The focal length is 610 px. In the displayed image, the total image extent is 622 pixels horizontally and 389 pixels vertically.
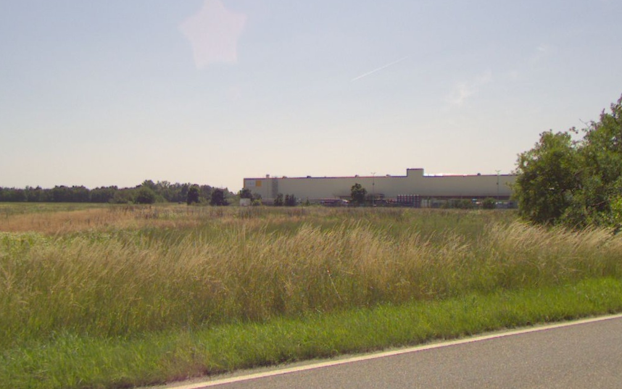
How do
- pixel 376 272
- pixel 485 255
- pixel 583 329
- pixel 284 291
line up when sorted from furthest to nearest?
pixel 485 255 > pixel 376 272 > pixel 284 291 > pixel 583 329

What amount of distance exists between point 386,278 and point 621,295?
342 centimetres

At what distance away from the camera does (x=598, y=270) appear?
13.4m

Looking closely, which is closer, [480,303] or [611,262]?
[480,303]

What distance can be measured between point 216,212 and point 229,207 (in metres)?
6.99

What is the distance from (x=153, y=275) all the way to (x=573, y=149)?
21649 mm

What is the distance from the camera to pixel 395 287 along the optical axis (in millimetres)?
10132

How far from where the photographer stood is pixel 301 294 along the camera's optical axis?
906 cm

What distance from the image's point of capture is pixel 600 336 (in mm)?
7375

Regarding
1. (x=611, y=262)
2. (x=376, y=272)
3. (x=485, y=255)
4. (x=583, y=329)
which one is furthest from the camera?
(x=611, y=262)

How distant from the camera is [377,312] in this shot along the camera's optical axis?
7.61 meters

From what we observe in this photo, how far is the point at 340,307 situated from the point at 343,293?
42.9 inches

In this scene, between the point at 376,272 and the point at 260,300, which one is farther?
the point at 376,272

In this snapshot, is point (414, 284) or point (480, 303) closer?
point (480, 303)

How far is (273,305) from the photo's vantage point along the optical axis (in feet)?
28.3

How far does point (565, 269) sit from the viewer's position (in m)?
12.9

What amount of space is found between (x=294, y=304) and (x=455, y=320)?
217 cm

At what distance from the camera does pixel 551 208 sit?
1008 inches

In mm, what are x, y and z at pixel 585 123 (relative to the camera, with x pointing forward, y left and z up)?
(27429, -11325, 2854)

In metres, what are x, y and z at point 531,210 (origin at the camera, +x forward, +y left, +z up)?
(29.06, -9.73, -0.66)

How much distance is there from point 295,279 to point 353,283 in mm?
1062

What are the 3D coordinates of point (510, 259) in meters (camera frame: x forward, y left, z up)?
(11.73, -3.56, -1.13)

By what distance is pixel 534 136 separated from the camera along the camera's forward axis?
93.6ft
